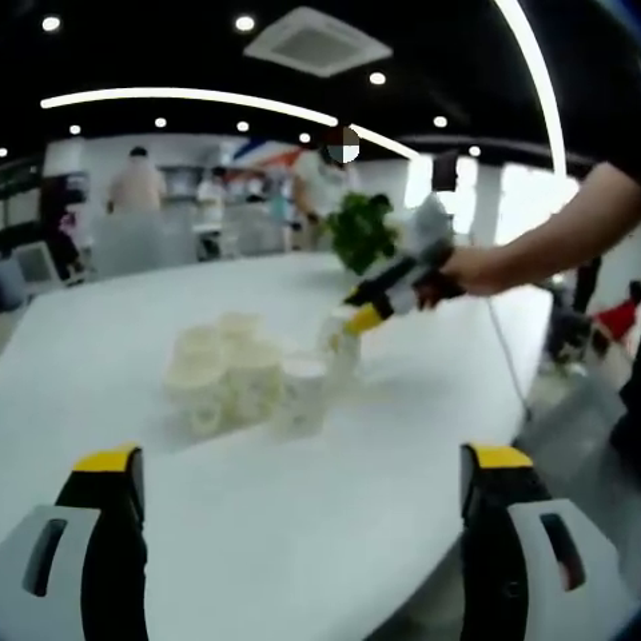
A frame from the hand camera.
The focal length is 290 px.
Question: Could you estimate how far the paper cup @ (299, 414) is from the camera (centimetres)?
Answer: Along the camera's viewing axis, the paper cup @ (299, 414) is 30.8 centimetres out.

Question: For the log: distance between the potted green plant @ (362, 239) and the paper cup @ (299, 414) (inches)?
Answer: Taking depth into account, the potted green plant @ (362, 239) and the paper cup @ (299, 414) are 24.5 inches apart.

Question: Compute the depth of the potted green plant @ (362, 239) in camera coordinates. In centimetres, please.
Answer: The estimated depth of the potted green plant @ (362, 239) from the camera is 78.2 centimetres.

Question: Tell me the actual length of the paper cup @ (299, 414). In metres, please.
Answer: Judging from the image, the paper cup @ (299, 414) is about 0.098 metres long.

